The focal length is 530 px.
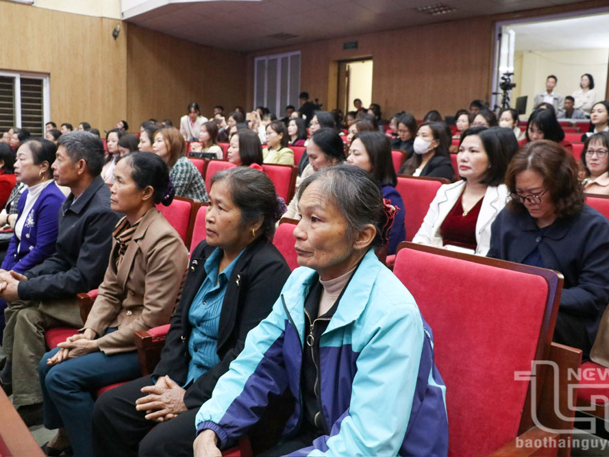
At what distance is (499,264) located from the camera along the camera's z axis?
1.32m

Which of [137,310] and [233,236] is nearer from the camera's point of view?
[233,236]

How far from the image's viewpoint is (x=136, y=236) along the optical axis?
2057mm

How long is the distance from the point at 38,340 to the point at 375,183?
1.77 metres

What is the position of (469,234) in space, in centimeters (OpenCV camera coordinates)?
(78, 3, 250)

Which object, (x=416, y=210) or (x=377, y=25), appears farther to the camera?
(x=377, y=25)

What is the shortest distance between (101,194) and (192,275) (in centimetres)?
97

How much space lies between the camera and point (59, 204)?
9.01ft

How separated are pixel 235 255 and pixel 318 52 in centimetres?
1152

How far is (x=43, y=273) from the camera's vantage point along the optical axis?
2.49m

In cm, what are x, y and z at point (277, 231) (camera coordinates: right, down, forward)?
(-10, 1, 202)

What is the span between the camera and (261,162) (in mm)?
4219

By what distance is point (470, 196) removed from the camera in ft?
8.42

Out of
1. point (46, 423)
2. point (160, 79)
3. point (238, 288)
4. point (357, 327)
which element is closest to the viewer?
point (357, 327)

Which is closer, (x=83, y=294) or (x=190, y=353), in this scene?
(x=190, y=353)

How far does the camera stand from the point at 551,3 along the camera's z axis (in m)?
8.42

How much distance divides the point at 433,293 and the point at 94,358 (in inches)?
49.4

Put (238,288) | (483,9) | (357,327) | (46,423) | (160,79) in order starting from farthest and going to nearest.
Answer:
(160,79) → (483,9) → (46,423) → (238,288) → (357,327)

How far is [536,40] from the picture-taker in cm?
1234

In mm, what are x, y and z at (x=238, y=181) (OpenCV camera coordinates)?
(-214, -150, 1729)

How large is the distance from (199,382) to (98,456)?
0.50 metres

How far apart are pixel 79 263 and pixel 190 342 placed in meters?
0.89

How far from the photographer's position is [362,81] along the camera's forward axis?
1316cm
